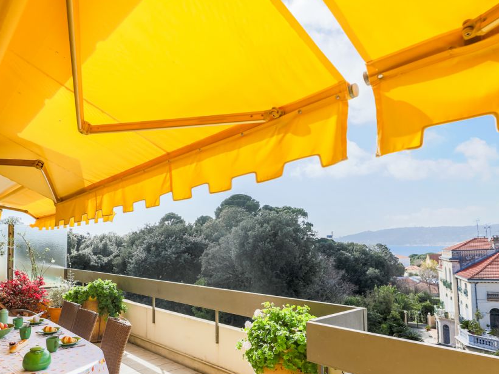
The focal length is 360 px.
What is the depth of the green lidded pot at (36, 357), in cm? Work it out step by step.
Edges: (22, 359), (51, 359)
True size ≈ 24.0 cm
Size in pixels = 51 - 22 = 29 px
Distance = focal length × true size / size in pixels = 360 × 24.0 / 29 = 297.9 cm
